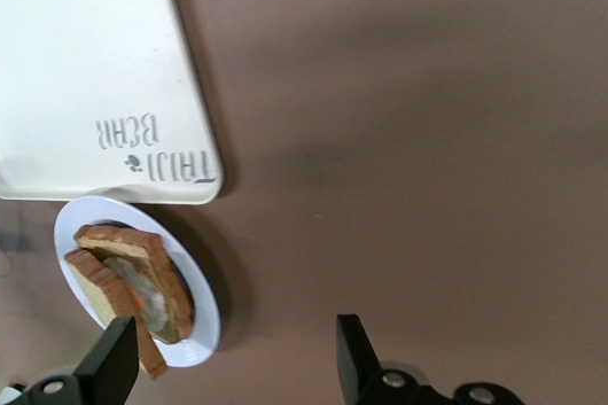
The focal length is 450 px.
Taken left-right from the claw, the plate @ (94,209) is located 15.9 centimetres to the left.
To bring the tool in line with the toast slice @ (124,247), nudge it left.
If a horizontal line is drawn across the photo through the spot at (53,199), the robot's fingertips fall below it.
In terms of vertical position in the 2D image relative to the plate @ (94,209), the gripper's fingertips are further down.
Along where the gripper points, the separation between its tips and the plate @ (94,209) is 28.2 centimetres.
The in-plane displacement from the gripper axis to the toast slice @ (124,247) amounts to 12.2 centimetres to the left and 4.5 centimetres down.
